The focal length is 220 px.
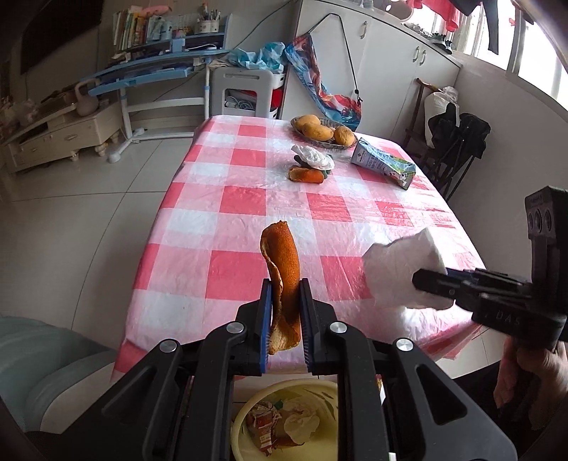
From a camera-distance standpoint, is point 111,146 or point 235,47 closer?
point 235,47

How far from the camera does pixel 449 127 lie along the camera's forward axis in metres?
0.807

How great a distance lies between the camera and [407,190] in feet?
1.183

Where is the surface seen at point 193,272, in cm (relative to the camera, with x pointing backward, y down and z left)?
(-19.0, 3.9, 8.3)

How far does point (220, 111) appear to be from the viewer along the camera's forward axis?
110.4 centimetres

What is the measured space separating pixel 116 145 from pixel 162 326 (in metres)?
1.539

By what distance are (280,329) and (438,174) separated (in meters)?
1.471

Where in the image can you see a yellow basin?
[245,422]

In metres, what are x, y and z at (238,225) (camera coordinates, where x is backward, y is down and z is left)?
(-0.239, -0.006, 0.049)

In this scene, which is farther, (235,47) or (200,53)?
(235,47)

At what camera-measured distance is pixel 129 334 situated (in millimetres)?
135

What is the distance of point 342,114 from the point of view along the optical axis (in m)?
1.118

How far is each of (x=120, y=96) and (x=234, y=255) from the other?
1.472 metres

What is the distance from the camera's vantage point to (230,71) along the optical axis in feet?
2.980

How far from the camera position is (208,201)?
10.11 inches

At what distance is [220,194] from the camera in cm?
27.0

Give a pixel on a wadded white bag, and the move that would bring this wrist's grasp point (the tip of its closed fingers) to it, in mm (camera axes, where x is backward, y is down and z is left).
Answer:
(314, 158), offset (-168, -138, -46)

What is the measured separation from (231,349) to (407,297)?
15.8 cm

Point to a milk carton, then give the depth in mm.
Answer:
(385,165), 343 mm

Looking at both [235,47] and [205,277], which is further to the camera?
[235,47]
